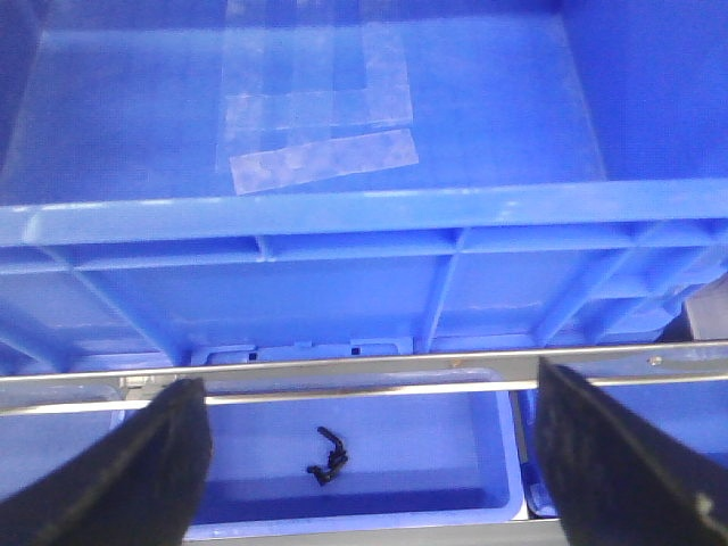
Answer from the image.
**Question:** How distant is the spot at (683, 203) from the spot at (323, 160)? In inches, please. Reply in plain English.
**Answer:** The spot at (323, 160) and the spot at (683, 203) are 9 inches apart.

**Question:** How distant is the spot at (652, 283) from the spot at (567, 433)? In inches, please. Reply in plain English.
**Answer:** The spot at (567, 433) and the spot at (652, 283) are 6 inches apart.

**Question:** How distant is the spot at (180, 440) from the spot at (207, 374)? In inches, please. Reply in plain English.
**Answer:** The spot at (207, 374) and the spot at (180, 440) are 7 inches apart.

**Question:** Estimate the camera's range to the spot at (683, 203). In inches, please. Reply in plain English.
**Answer:** Along the camera's viewing axis, the spot at (683, 203) is 6 inches out.

**Question:** The spot at (180, 440) or the spot at (302, 362): which one is farther away from the camera? Reply in plain English.
**Answer:** Comparing the spot at (302, 362) and the spot at (180, 440), the more distant object is the spot at (302, 362).

**Question:** Quick one: depth of the spot at (323, 160)? In inches, please. Reply in plain English.
**Answer:** The distance between the lens and the spot at (323, 160) is 14 inches.

**Question:** Pick the nearer of the spot at (207, 374) and the spot at (652, 283). Reply in plain English.
**Answer:** Comparing the spot at (207, 374) and the spot at (652, 283), the smaller distance from the camera belongs to the spot at (652, 283).

